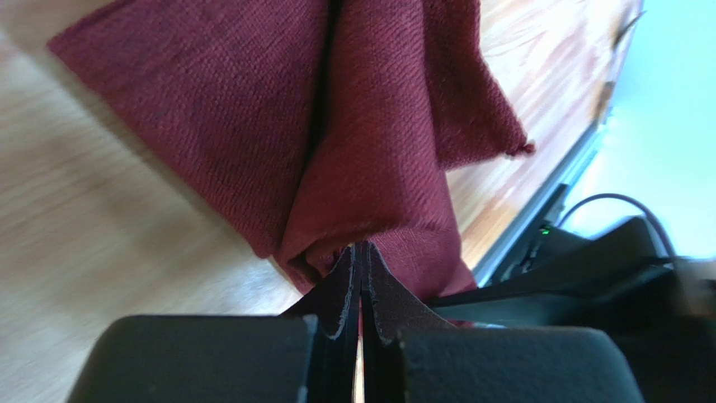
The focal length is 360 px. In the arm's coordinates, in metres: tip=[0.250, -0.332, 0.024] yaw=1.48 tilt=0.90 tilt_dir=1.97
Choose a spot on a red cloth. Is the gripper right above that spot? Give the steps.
Red cloth: at (316, 171)
Going straight down, the gripper lands at: (335, 237)
Offset right in the image ≈ -0.021 m
Offset up in the image ≈ 0.041 m
Image right, in the arm's axes = (cos(yaw), sin(yaw)) = (cos(1.48), sin(1.48)) = (0.091, 0.996)
Image up, in the arm's axes = (-sin(yaw), cos(yaw)) = (-0.996, 0.091)
Move = offset right · image right + offset up · image up = -0.021 · (0.091, 0.996) + 0.041 · (-0.996, 0.091) = (-0.043, -0.017) m
Target = tip + move = (0.250, -0.332) + (-0.043, -0.017) = (0.207, -0.349) m
Distance to move = √((-0.043)² + (-0.017)²) = 0.046 m
Lined up (within 0.02 m)? 0.046 ≥ 0.02, so no
